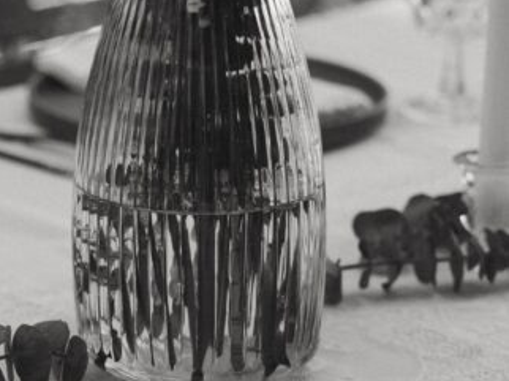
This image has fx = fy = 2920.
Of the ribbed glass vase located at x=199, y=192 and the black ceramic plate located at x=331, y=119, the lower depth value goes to the ribbed glass vase.
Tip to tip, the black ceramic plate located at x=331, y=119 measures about 0.223 m.
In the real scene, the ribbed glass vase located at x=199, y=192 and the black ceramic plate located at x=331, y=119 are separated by 0.504 m, point to point.
